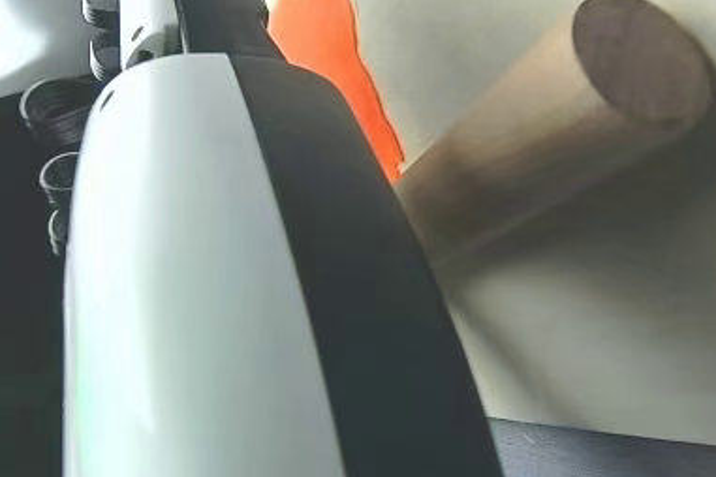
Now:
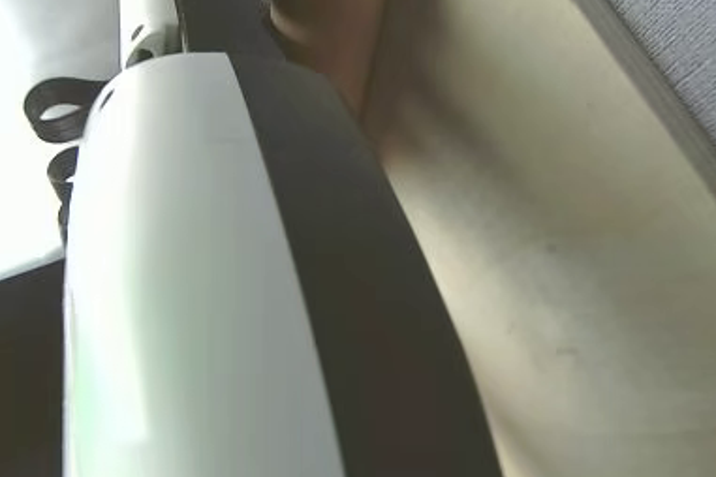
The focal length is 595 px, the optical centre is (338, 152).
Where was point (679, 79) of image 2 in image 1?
out of view
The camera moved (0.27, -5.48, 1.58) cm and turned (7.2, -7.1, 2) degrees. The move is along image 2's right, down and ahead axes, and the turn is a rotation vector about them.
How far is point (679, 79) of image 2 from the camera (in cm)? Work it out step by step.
Same point in image 1: out of view, so can't triangulate
Depth ≈ 8.9 cm
